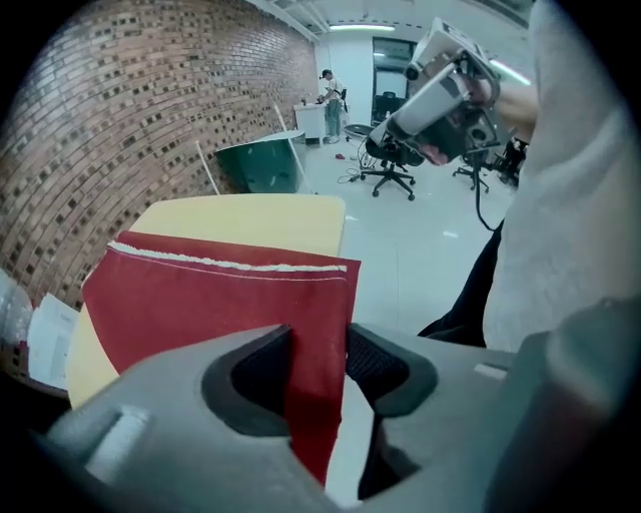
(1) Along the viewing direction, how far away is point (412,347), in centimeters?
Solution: 6.7 cm
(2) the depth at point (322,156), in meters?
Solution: 2.271 m
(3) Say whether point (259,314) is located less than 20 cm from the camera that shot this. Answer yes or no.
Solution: yes
